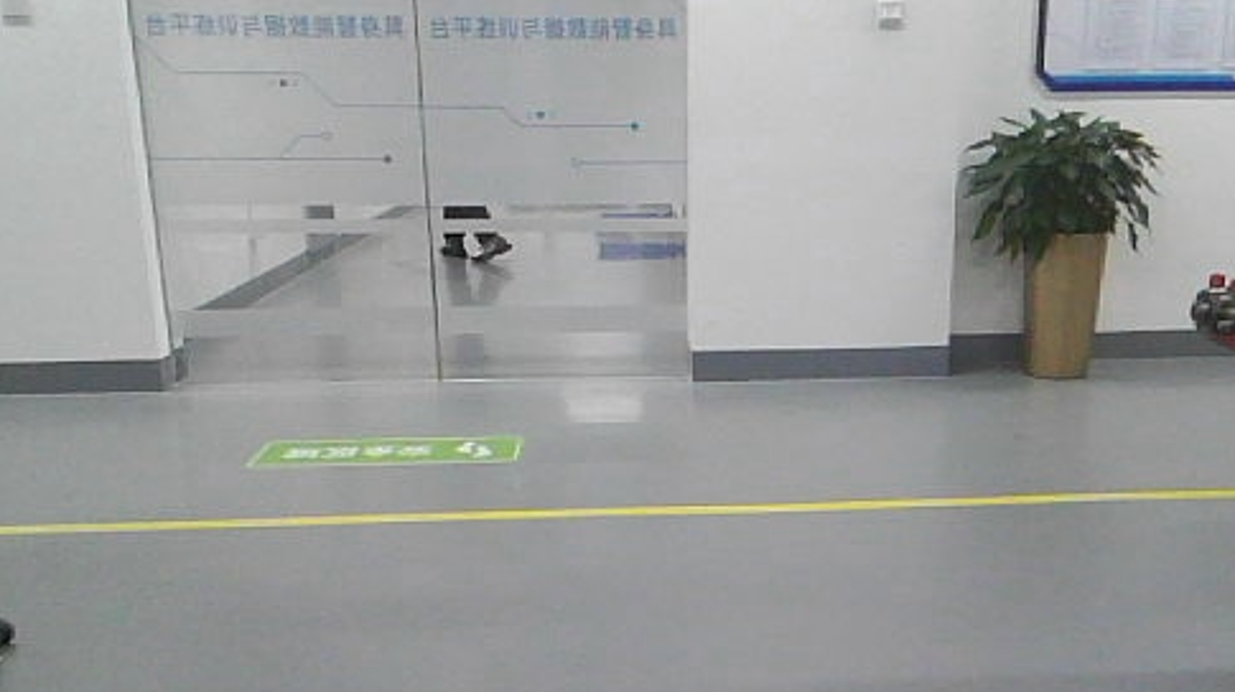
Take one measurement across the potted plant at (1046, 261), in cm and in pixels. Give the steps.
Real size ~ 87.8 cm
Opposite edges: (1029, 372), (1069, 113)
Size in pixels = sqrt((1069 - 1029)**2 + (372 - 113)**2) = 262 px
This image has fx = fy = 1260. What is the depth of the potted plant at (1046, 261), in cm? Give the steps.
Distance from the camera = focal length * real size / size in pixels = 1260 * 87.8 / 262 = 422.2 cm
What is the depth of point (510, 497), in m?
3.16
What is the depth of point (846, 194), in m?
4.24
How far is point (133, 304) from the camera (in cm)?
415.0
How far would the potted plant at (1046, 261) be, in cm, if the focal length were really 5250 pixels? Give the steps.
Distance from the camera = focal length * real size / size in pixels = 5250 * 87.8 / 262 = 1759.4 cm
